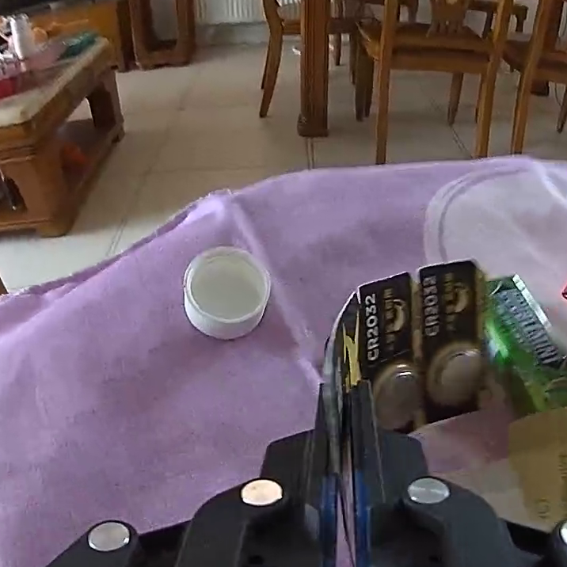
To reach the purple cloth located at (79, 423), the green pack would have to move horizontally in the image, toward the left.
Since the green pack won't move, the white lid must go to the right in the image to meet it.
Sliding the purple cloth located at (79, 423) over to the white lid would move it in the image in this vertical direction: up.
